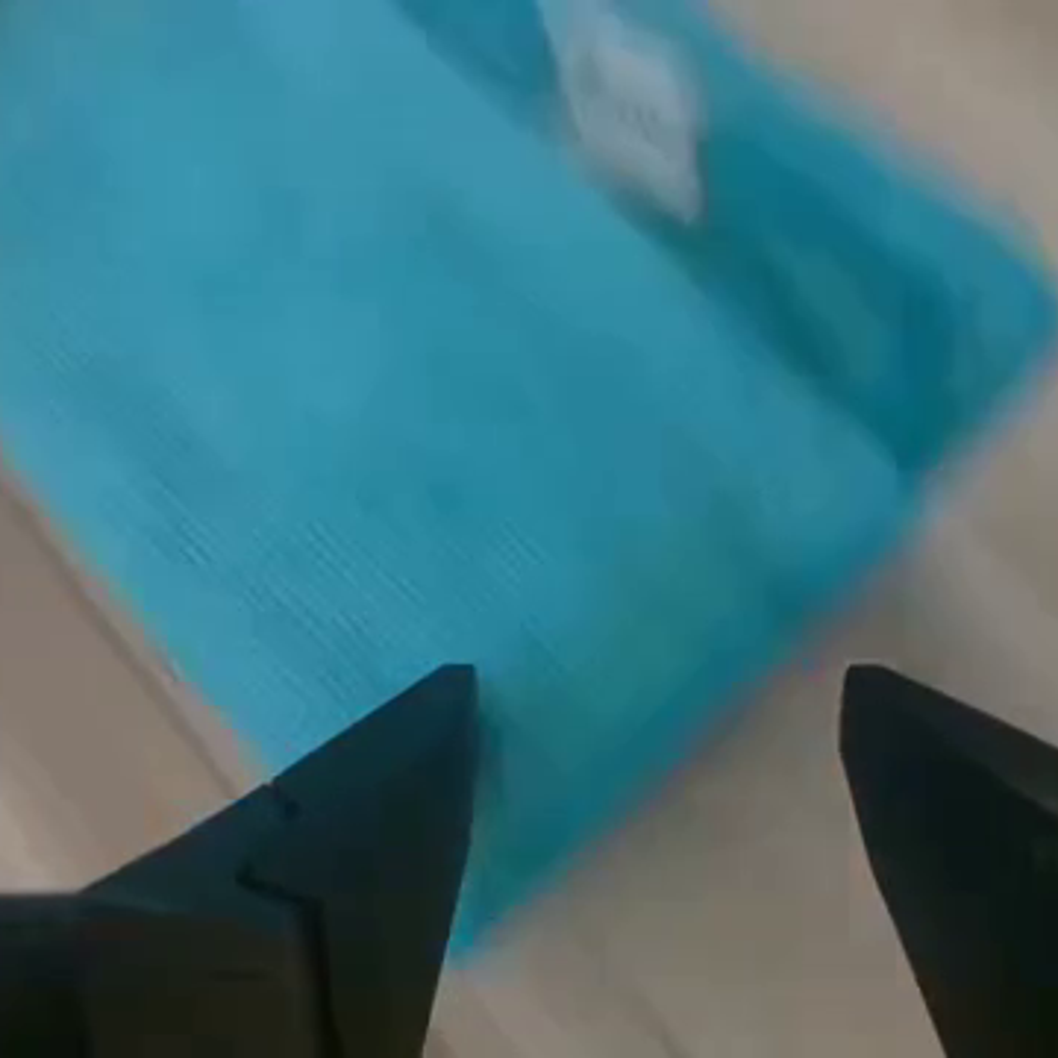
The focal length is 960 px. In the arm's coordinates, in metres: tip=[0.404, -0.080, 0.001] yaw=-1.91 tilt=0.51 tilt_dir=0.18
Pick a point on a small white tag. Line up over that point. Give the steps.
Small white tag: at (636, 116)
Where the gripper would land: (682, 689)
Gap right in the picture ≈ -0.006 m
Gap up in the picture ≈ 0.076 m
Picture right, in the arm's axes = (cos(yaw), sin(yaw)) = (cos(-1.91), sin(-1.91)) = (-0.333, -0.943)
Picture up, in the arm's axes = (-sin(yaw), cos(yaw)) = (0.943, -0.333)
Move = gap right * picture right + gap up * picture up = -0.006 * (-0.333, -0.943) + 0.076 * (0.943, -0.333) = (0.074, -0.020) m
Target = tip + move = (0.404, -0.080) + (0.074, -0.020) = (0.478, -0.100) m
Distance to move = sqrt(0.074^2 + (-0.020)^2) = 0.077 m
Lined up before moving (within 0.02 m)? 0.077 >= 0.02, so no
